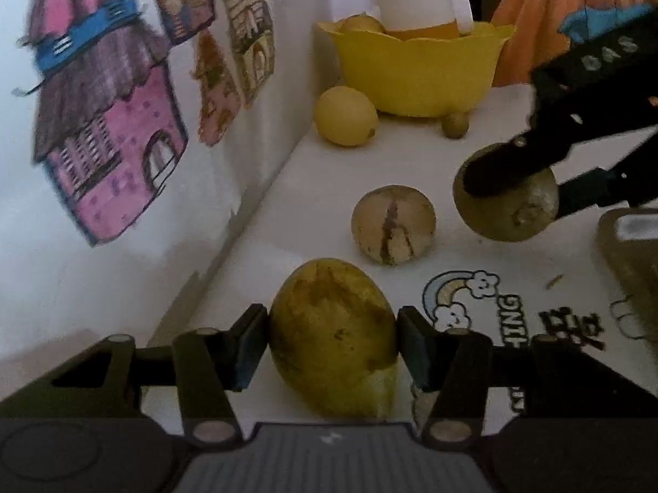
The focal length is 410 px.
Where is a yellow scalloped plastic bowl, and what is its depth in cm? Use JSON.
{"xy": [417, 76], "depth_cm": 36.2}
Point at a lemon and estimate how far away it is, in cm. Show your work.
Pixel: (345, 115)
Opposite edges: (315, 106), (376, 127)
Span in pixels = √((376 − 315)² + (127 − 106)²) = 65 px
Real span ≈ 5.9 cm
Depth = focal length × real span ÷ span in pixels = 410 × 5.9 ÷ 65 = 37.2 cm
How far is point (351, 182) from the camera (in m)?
0.316
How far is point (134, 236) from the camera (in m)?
0.147
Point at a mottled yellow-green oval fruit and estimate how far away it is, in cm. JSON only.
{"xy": [333, 321], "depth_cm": 13.1}
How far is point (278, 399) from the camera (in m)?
0.162
